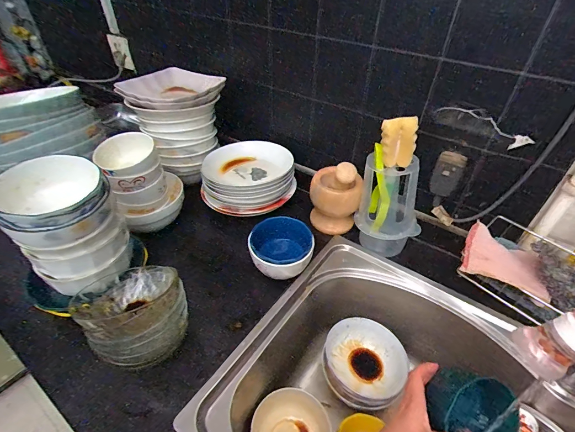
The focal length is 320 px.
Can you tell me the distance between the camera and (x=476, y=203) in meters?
0.55

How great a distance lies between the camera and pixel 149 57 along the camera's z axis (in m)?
1.00

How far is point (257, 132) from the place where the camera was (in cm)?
76.8

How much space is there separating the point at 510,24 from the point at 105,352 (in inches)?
25.98

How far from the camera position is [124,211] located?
1.861ft

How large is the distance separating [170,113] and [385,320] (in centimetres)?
59.7

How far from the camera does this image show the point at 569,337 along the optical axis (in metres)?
0.23

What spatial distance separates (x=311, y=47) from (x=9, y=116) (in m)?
0.51

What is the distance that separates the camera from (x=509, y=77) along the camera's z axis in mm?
445

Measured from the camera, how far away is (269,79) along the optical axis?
684 millimetres

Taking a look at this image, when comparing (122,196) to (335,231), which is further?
(335,231)

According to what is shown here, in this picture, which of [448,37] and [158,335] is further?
[448,37]

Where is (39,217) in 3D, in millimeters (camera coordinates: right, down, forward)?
(-287, 2, 367)

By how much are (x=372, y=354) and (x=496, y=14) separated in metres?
0.57

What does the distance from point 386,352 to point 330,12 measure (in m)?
0.62

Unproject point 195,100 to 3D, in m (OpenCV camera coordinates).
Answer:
(-0.194, -0.242, 0.664)

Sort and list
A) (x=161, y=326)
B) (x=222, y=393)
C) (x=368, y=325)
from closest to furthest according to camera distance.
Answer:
(x=161, y=326) → (x=222, y=393) → (x=368, y=325)

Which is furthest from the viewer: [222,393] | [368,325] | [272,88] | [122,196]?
[272,88]

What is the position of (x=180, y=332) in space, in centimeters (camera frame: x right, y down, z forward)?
(-14.3, 15.7, 42.5)

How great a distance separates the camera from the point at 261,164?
0.74m

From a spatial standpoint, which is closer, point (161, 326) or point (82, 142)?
point (161, 326)

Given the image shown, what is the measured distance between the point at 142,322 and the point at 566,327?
405 millimetres

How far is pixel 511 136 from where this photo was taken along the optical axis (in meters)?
0.47
